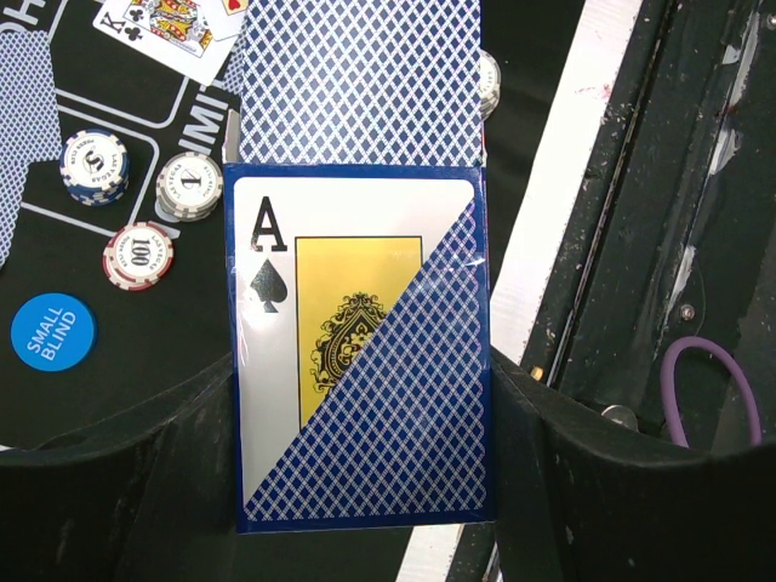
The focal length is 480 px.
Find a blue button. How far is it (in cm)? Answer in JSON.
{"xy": [52, 327], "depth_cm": 30.3}
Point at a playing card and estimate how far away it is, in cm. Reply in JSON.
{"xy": [171, 33], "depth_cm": 32.2}
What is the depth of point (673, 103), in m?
0.36
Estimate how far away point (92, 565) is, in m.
0.06
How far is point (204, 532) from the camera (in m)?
0.10
